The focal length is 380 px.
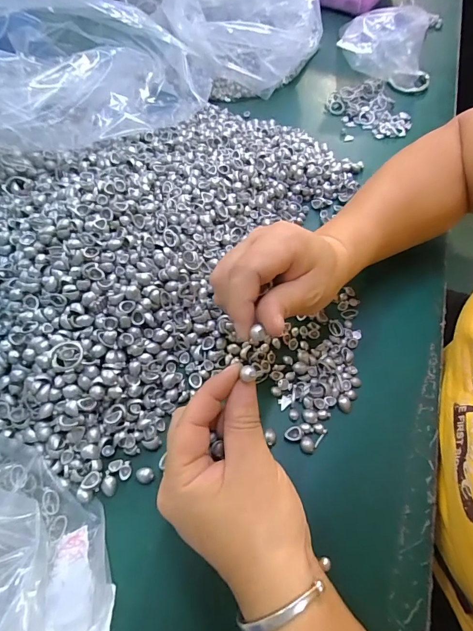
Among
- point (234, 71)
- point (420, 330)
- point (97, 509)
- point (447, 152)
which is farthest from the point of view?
point (234, 71)

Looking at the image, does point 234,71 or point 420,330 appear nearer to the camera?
point 420,330

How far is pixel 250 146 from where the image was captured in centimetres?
41.1

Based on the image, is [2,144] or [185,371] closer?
[185,371]

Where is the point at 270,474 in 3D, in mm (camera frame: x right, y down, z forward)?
(18, 82, 199)

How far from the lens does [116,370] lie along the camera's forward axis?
0.29 meters

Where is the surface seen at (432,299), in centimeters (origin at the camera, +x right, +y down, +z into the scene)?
(18.6, -1.5, 34.5)

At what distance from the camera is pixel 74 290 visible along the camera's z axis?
30.4 cm

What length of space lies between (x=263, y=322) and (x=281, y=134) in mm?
316

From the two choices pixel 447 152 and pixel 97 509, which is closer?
pixel 97 509

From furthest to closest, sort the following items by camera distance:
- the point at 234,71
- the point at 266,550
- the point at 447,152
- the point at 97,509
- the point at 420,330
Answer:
the point at 234,71 → the point at 420,330 → the point at 447,152 → the point at 97,509 → the point at 266,550

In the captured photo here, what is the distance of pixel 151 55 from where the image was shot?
47.8 cm

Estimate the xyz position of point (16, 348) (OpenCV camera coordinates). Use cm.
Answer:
(-16.4, 2.4, 29.6)

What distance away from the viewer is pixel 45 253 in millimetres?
321

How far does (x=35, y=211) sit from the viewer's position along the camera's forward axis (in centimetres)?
34.6

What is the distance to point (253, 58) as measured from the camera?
0.48 meters

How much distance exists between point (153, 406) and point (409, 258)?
0.27 metres

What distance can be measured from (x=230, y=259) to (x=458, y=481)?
0.20m

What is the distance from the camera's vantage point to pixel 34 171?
1.275ft

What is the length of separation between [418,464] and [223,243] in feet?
0.80

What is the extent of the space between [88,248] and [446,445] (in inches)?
12.34

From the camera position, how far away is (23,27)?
447mm

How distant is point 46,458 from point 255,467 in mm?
155
